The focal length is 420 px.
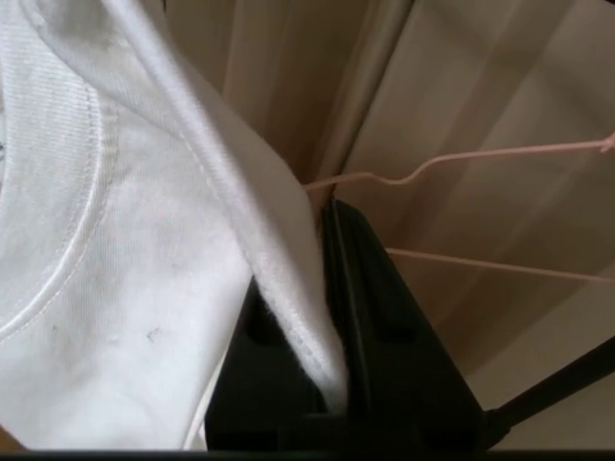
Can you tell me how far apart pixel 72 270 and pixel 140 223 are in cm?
3.2

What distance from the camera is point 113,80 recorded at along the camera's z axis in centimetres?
11.1

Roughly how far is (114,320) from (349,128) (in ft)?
2.015

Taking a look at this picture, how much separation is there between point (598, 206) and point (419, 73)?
282mm

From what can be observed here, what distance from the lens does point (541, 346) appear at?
60.2 cm

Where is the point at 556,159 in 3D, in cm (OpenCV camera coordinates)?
(30.2, -8.7, 51.6)

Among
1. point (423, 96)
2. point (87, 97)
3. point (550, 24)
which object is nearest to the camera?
point (87, 97)

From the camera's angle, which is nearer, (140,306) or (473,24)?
(140,306)

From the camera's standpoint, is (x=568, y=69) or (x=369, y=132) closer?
(x=568, y=69)

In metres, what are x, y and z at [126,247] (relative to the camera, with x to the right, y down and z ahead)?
(-0.062, 0.006, 0.138)

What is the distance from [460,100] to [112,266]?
21.46 inches

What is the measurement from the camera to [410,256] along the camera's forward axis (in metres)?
0.737

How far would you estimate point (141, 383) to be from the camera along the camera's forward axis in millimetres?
148

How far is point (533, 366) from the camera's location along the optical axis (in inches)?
24.68

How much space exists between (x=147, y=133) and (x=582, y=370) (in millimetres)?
341

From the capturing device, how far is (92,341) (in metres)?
0.149

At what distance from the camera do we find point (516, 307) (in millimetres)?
623

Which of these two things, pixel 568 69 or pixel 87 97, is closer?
pixel 87 97

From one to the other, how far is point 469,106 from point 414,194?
182 mm

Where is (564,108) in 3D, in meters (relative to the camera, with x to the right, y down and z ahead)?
(0.290, -0.139, 0.481)

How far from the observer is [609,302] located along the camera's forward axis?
513 mm

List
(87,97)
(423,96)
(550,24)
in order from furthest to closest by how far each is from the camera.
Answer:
(423,96)
(550,24)
(87,97)

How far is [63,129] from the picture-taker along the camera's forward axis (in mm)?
129
